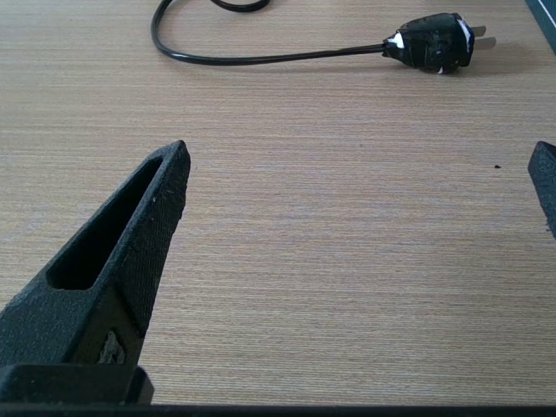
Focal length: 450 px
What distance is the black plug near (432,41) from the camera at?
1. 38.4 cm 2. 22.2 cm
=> 2
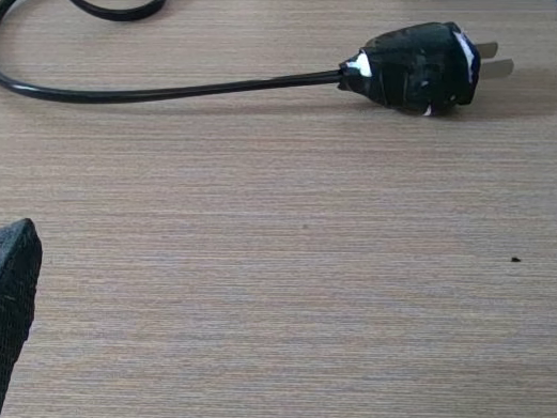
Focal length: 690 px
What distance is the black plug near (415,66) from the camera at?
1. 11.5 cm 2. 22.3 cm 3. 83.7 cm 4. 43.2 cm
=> 2
